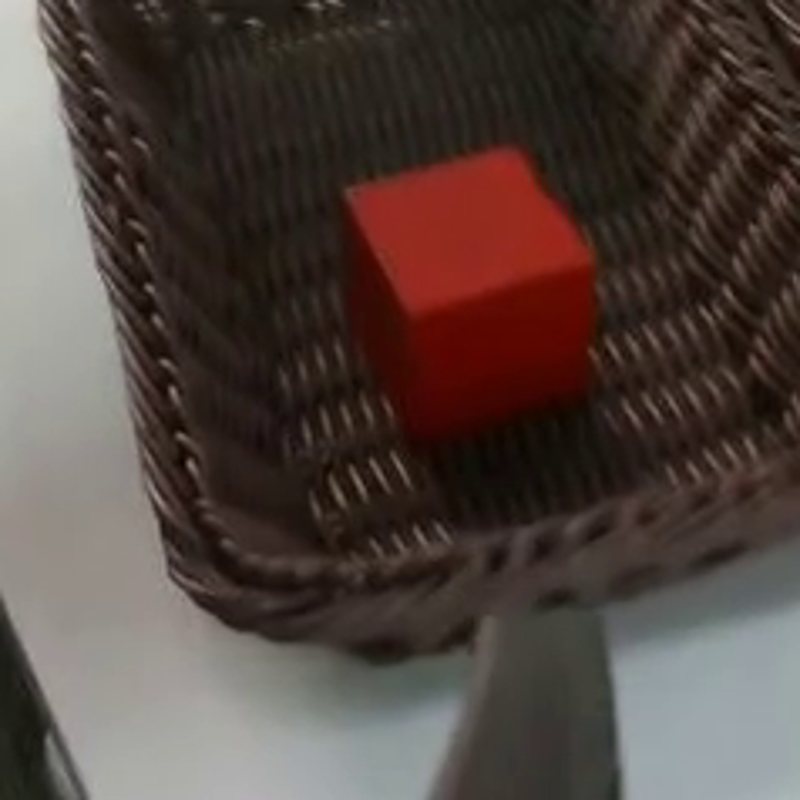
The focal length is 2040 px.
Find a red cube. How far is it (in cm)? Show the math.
Location: (468, 267)
Endpoints: (438, 167), (506, 417)
Size in the image = √((506 - 438)² + (417 - 167)²) = 259 px
Physical size ≈ 6.7 cm
Distance = focal length · physical size / size in the image = 2040 · 6.7 / 259 = 52.8 cm
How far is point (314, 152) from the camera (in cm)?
60.6
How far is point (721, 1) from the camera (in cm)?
57.5
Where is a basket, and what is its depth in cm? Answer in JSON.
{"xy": [297, 11], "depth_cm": 65.0}
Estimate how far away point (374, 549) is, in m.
0.50
